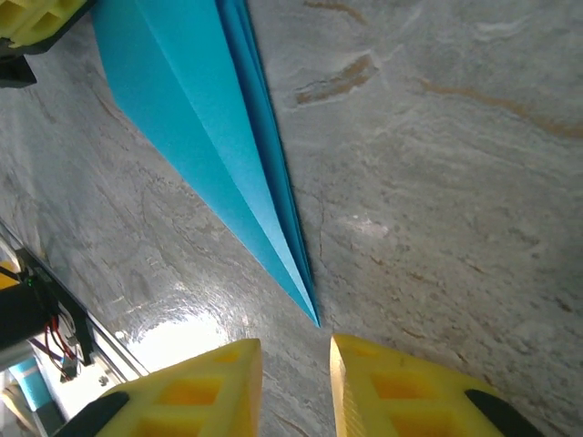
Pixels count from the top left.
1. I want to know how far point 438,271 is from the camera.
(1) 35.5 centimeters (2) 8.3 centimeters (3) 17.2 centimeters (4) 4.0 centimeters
2
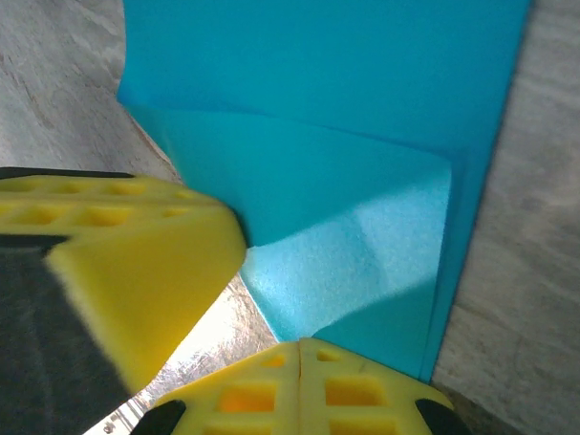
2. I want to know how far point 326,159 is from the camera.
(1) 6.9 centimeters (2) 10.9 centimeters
1
